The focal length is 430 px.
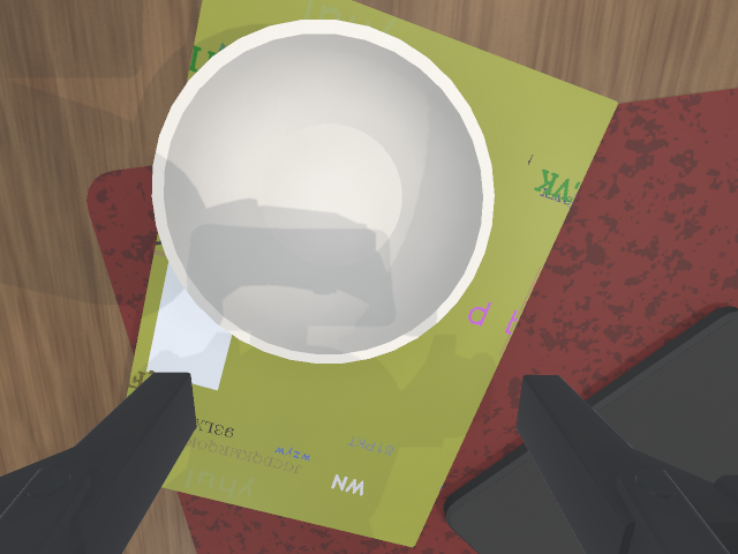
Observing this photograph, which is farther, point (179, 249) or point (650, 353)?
point (650, 353)

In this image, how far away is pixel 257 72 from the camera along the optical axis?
113 mm

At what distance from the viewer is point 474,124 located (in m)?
0.108

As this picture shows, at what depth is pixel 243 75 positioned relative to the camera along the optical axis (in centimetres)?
11.2

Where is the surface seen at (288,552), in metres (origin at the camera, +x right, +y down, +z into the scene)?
(-0.038, 0.130, 0.204)

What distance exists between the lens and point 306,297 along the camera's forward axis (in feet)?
0.468

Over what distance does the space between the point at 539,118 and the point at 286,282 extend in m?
0.098

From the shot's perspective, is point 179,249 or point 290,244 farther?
point 290,244

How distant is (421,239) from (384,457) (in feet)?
0.309

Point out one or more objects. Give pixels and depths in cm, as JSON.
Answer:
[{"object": "book", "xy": [409, 397], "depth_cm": 16.8}, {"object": "bowl", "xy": [323, 191], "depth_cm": 14.1}, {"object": "phone", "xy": [648, 412], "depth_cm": 17.6}]

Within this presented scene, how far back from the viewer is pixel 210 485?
17.9 centimetres

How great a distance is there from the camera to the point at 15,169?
0.500ft

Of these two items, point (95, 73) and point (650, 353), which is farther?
point (650, 353)

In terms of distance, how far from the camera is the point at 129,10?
13.9cm

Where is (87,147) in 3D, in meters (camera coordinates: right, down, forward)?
(-0.099, -0.045, 0.151)

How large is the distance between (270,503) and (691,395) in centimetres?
17.9

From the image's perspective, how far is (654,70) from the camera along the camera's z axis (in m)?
0.147

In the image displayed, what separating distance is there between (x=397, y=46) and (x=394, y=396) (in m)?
0.121
